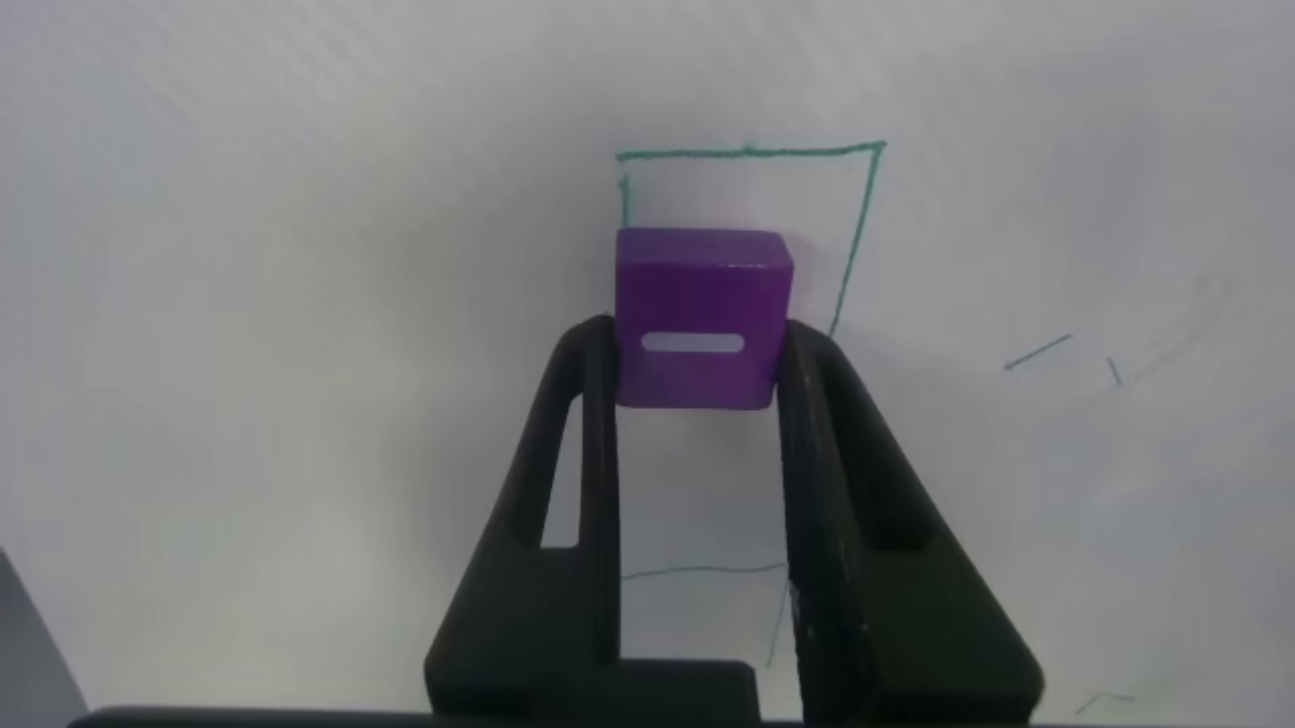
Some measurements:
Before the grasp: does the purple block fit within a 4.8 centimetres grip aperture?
yep
